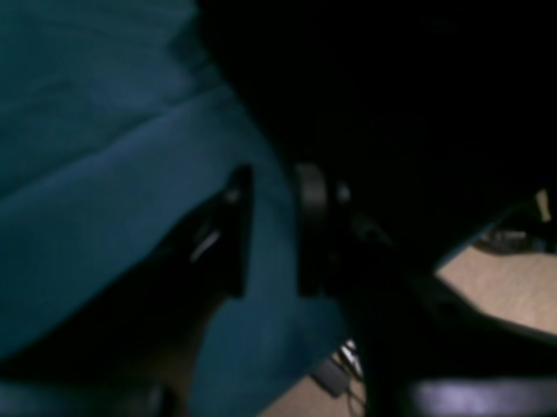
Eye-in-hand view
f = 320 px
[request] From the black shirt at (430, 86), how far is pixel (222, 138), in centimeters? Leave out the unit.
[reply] 13.4
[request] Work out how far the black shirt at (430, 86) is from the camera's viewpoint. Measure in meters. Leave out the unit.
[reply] 0.197
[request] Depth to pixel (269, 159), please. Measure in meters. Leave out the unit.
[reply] 0.187
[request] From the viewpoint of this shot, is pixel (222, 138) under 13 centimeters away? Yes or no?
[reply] no
